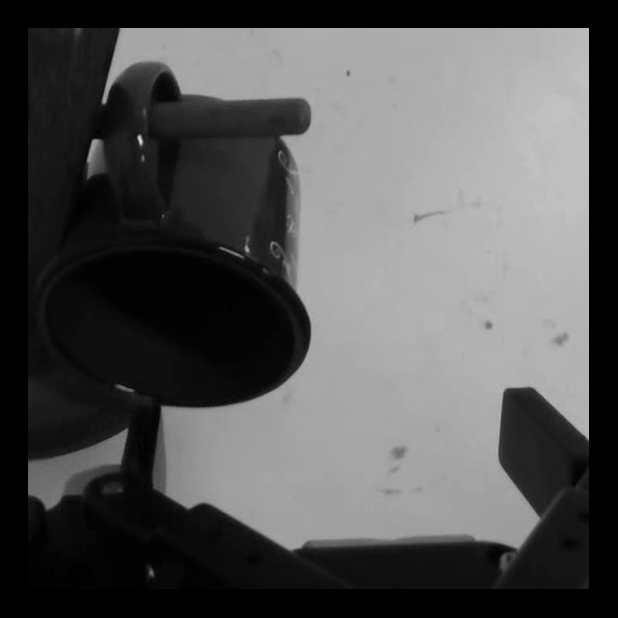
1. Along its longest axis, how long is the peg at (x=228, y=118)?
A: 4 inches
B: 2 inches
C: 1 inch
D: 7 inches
B: 2 inches
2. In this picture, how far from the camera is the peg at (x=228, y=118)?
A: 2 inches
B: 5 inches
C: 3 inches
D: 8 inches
D: 8 inches
